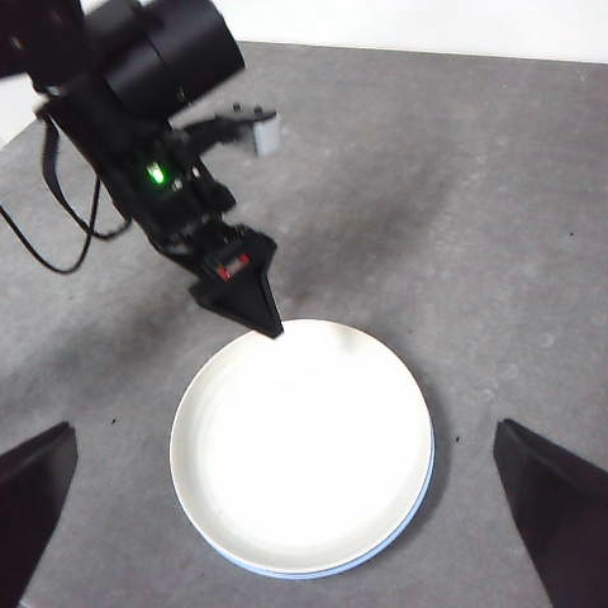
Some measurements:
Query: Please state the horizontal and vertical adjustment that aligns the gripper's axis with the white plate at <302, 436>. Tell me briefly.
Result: Go 14 mm to the right and 197 mm down.
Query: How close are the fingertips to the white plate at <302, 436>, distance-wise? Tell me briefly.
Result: About 348 mm straight-line.
